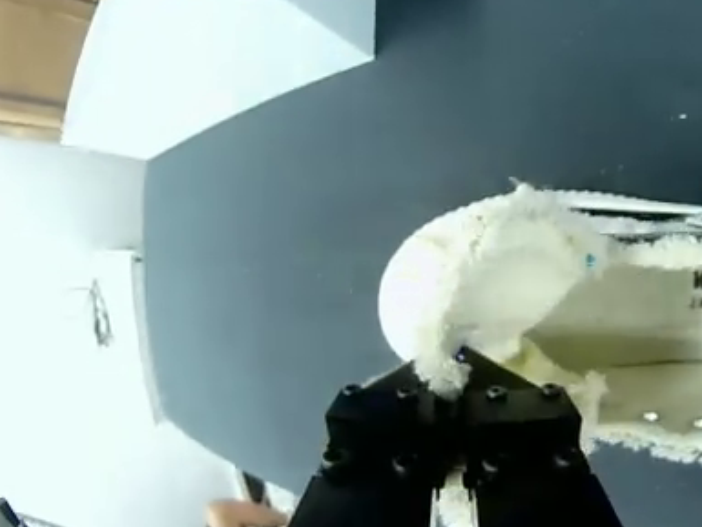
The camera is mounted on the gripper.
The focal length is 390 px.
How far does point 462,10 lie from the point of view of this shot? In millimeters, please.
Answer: 206
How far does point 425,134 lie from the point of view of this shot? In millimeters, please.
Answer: 225
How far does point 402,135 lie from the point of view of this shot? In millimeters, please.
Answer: 235
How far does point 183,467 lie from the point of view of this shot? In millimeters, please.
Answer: 1336
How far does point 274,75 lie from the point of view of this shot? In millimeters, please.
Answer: 268
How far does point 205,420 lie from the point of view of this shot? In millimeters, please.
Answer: 414
